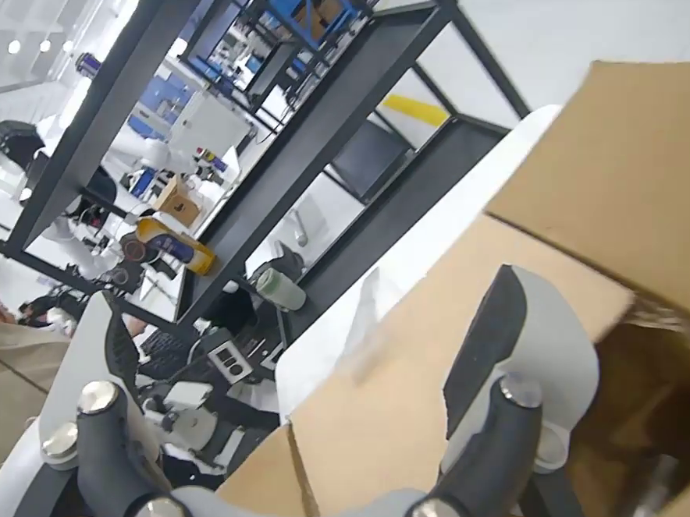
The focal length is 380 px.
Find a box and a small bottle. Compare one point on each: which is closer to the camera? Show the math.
Box: pixel (172, 201), depth: about 173.2 cm
Small bottle: pixel (273, 284), depth: about 103.6 cm
Comparison: 103.6 < 173.2
Answer: small bottle
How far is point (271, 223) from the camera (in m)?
0.695
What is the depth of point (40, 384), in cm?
66.6
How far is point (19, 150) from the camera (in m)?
1.376
